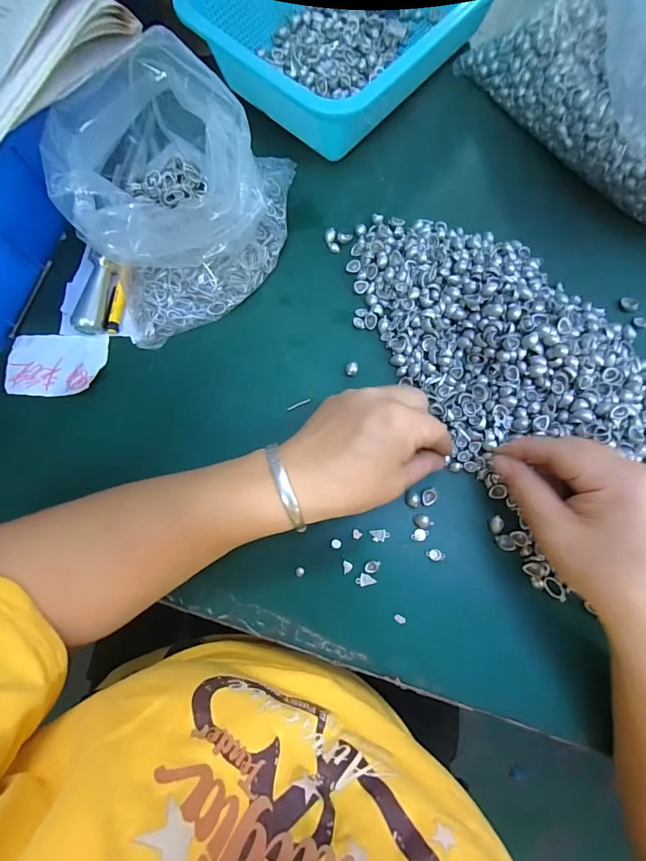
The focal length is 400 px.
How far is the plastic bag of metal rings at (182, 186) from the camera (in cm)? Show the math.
Endpoints: (79, 87), (250, 296)
Actual size: about 20.0 cm
Apparent size = sqrt((250 - 79)^2 + (296 - 87)^2) = 270 px
Distance from the camera = focal length * actual size / apparent size = 400 * 20.0 / 270 = 29.6 cm
